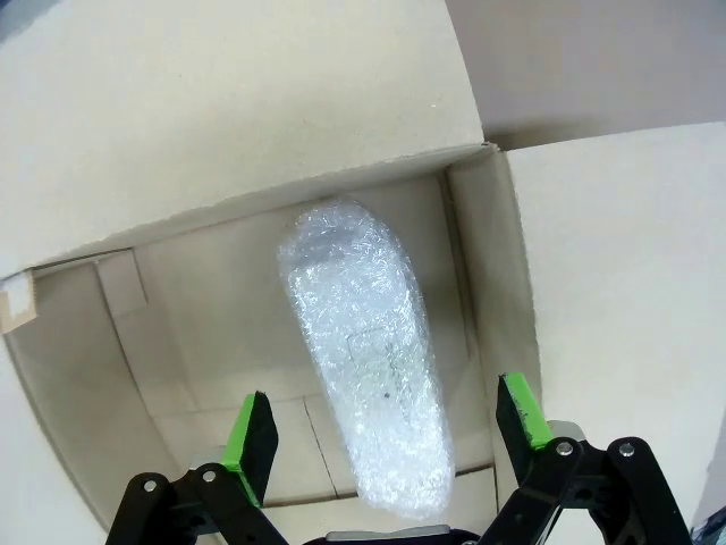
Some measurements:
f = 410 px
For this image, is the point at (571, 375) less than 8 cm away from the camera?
No.

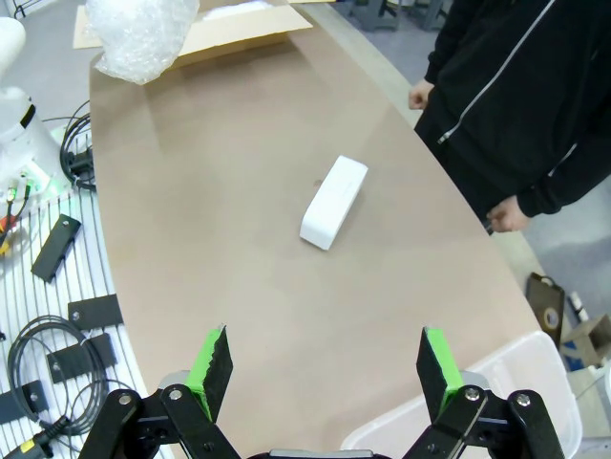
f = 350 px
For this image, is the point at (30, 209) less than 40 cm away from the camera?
No.

